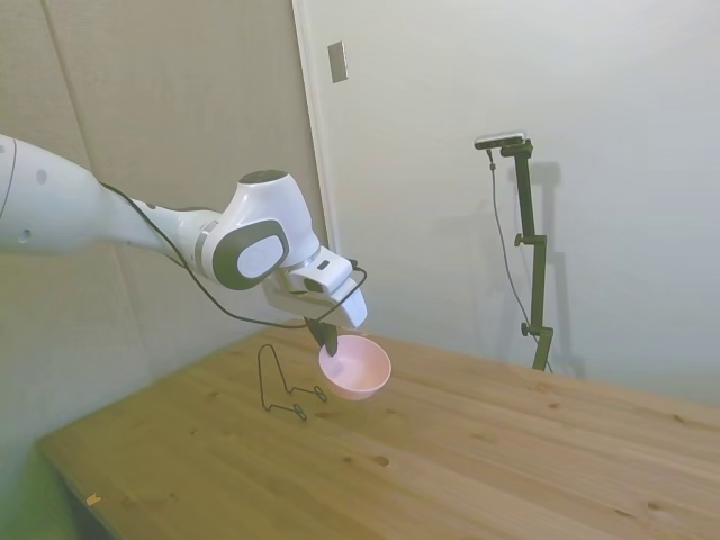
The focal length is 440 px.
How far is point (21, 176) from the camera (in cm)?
38.5
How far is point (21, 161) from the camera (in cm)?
38.9
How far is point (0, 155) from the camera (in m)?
0.38
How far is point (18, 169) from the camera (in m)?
0.38
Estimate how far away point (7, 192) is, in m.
0.38
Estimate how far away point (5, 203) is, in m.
0.38
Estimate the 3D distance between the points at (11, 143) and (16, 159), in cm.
1.9
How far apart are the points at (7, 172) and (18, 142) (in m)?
0.04
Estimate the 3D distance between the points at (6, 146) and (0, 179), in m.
0.03
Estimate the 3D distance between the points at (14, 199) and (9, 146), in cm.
4.9
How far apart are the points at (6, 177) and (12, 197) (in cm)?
1.7
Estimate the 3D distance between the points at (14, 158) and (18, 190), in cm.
3.0
